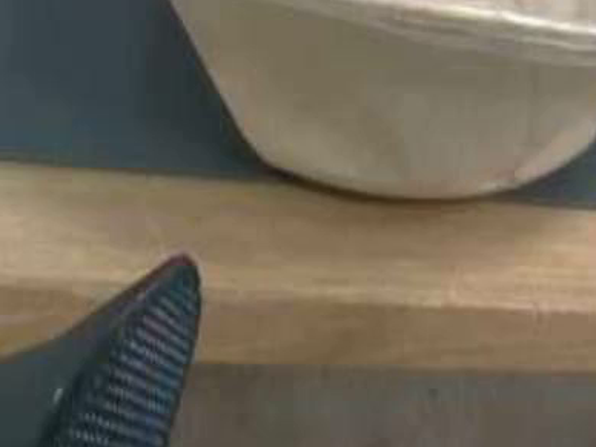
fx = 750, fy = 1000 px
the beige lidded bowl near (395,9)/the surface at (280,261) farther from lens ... the surface at (280,261)
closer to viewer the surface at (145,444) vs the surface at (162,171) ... the surface at (145,444)
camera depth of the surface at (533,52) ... 15.4 centimetres
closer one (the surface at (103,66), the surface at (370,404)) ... the surface at (103,66)
